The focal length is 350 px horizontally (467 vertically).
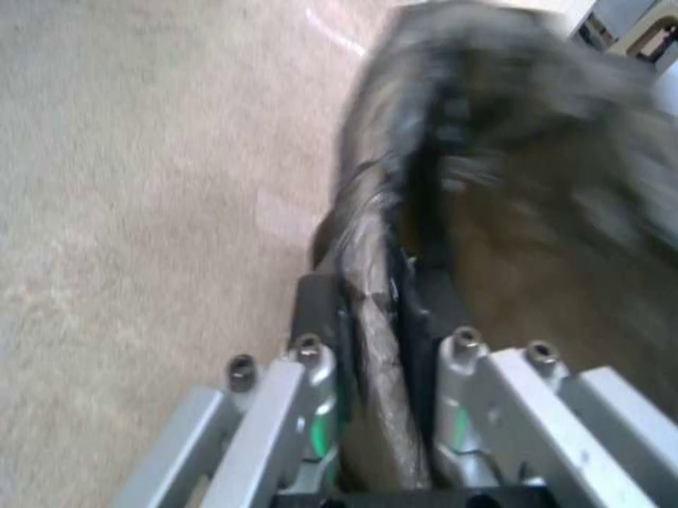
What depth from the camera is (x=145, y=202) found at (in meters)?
0.373

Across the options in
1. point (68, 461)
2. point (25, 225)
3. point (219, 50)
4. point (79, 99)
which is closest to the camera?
point (68, 461)

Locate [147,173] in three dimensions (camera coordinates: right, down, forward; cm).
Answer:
(-21.3, -7.1, 38.8)

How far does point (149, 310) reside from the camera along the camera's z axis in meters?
0.328

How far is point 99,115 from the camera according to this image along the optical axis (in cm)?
38.8

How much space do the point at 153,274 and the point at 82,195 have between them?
0.092 m

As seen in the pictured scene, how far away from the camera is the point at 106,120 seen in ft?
1.278

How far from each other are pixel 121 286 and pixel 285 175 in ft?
0.773

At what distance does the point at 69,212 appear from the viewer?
0.329 m

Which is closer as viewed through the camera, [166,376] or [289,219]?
[166,376]

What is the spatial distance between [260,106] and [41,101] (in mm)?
261

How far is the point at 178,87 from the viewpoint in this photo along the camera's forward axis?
464 millimetres

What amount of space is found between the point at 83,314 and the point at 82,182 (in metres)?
0.111

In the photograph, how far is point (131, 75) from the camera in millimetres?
435

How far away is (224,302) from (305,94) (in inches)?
13.28

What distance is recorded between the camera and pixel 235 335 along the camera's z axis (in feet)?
1.177

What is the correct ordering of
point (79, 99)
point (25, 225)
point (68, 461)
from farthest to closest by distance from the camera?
point (79, 99) → point (25, 225) → point (68, 461)

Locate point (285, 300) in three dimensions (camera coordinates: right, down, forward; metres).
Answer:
(-0.061, 0.037, 0.405)

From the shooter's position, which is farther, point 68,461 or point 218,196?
point 218,196

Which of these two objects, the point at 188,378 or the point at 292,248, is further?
the point at 292,248

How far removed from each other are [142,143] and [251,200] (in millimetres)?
131

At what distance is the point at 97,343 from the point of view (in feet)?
0.971

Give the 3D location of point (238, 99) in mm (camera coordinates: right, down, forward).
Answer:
(-147, -174, 511)
